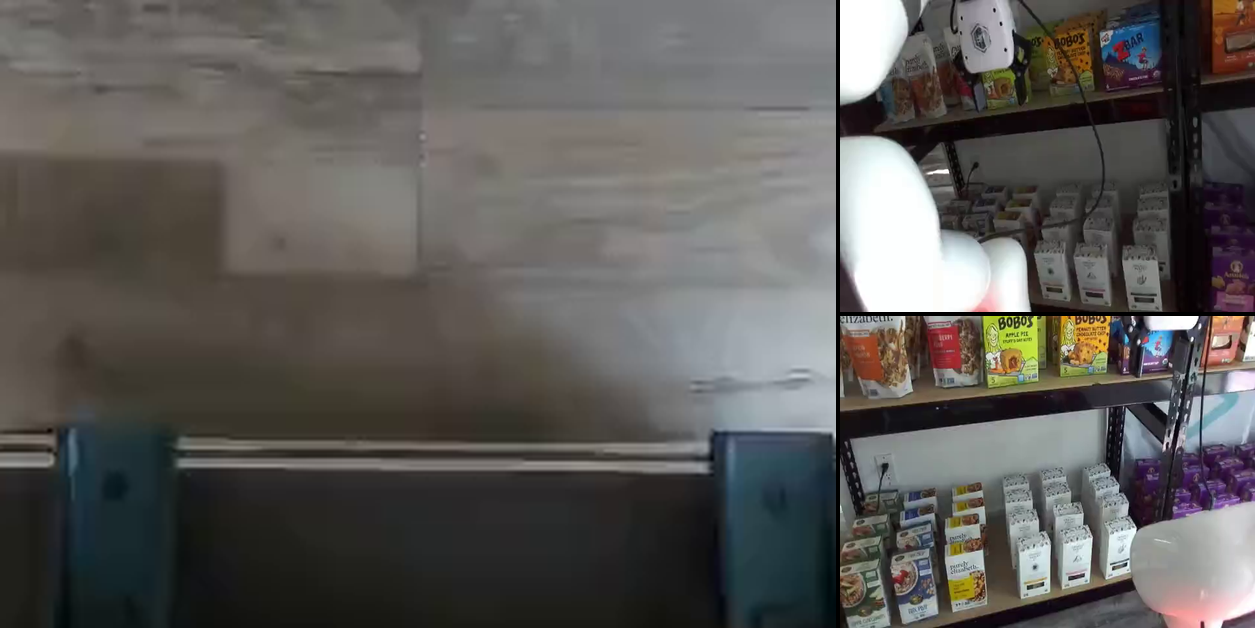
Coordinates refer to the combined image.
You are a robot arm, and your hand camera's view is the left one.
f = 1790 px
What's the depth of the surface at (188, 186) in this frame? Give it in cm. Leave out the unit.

98.7

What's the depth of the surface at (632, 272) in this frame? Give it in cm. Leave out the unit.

99.6

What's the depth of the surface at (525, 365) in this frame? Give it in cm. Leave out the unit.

99.8

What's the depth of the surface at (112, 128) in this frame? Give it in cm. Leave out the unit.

98.4

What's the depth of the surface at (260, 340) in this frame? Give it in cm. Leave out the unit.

99.3

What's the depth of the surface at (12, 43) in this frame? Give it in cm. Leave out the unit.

98.0

